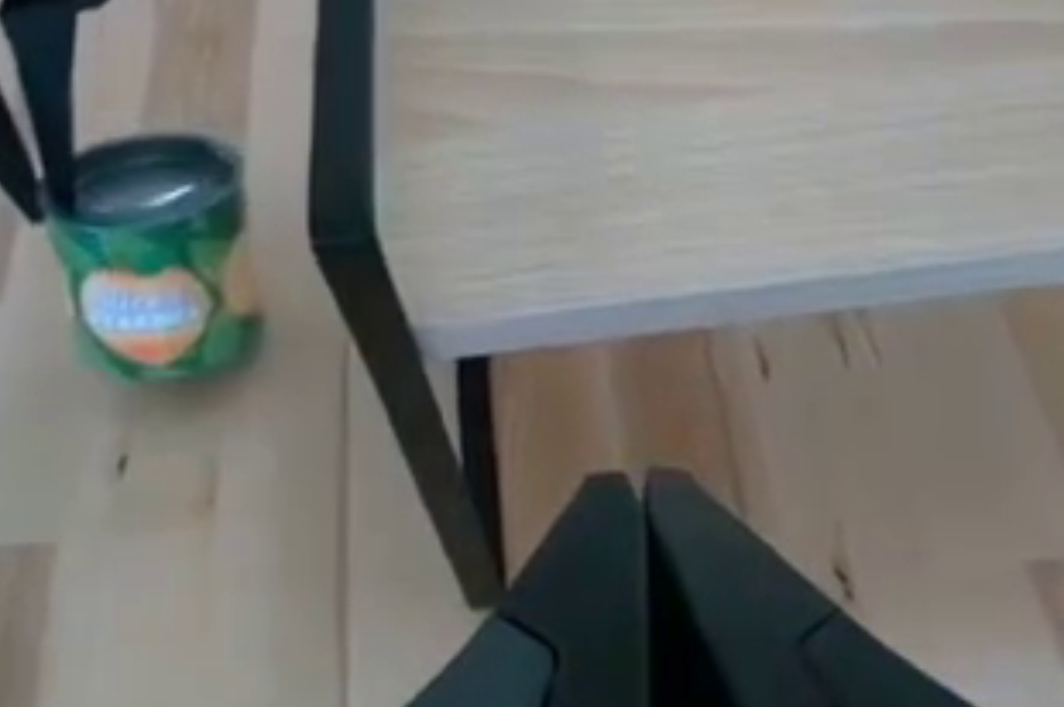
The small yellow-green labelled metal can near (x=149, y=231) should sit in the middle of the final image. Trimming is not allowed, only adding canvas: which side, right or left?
left
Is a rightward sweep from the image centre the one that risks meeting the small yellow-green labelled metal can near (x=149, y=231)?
no
